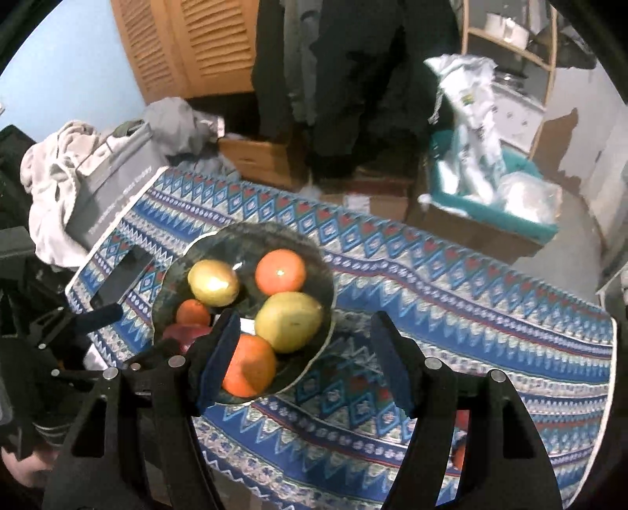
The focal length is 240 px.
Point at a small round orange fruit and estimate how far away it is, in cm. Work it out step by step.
Position in the image: (280, 271)
Edges: (255, 275), (305, 267)
Span in the image = √((305 - 255)² + (275 - 267)²) = 51 px
True span ≈ 6.2 cm
Distance from the camera = focal length · true span / span in the image = 240 · 6.2 / 51 = 29.2 cm
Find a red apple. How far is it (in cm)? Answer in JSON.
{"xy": [186, 333], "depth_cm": 22.4}
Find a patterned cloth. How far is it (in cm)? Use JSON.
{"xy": [325, 443], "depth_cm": 18.9}
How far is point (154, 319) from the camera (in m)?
0.268
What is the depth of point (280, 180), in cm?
89.8
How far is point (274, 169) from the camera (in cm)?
86.2
